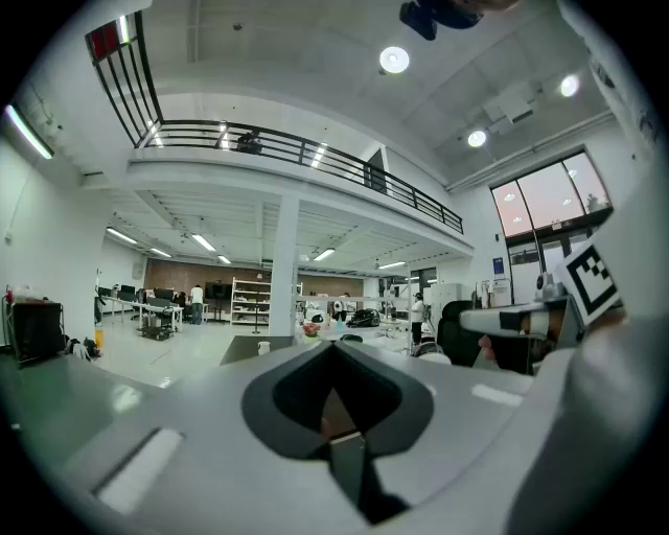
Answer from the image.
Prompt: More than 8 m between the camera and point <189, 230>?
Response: nope

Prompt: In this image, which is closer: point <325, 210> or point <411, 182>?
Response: point <325, 210>

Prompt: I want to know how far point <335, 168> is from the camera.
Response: roughly 2.51 m

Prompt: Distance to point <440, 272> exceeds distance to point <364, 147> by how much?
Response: roughly 0.96 m

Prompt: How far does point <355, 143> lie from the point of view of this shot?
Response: roughly 4.18 m

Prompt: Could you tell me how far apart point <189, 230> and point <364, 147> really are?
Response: roughly 5.48 m

